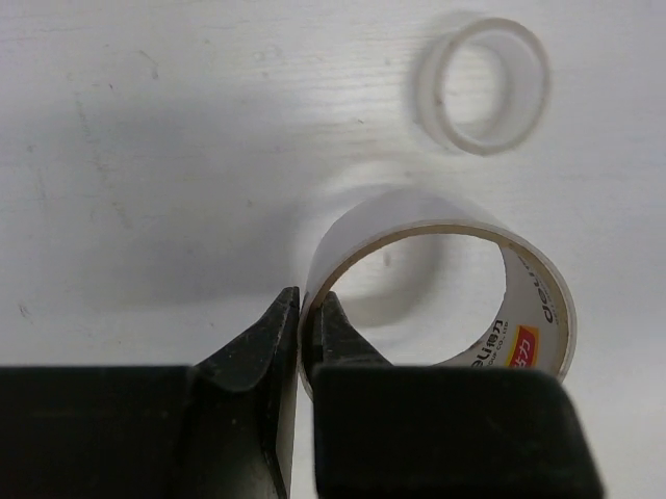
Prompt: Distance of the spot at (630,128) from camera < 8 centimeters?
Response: No.

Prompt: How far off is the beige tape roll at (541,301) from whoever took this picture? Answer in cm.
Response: 14.1 centimeters.

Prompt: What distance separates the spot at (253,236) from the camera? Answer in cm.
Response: 18.4 centimeters.

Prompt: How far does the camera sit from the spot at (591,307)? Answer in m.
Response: 0.216 meters.

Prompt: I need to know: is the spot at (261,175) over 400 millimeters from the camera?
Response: No.

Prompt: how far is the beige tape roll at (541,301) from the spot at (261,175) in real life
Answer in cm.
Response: 12.0 centimeters.

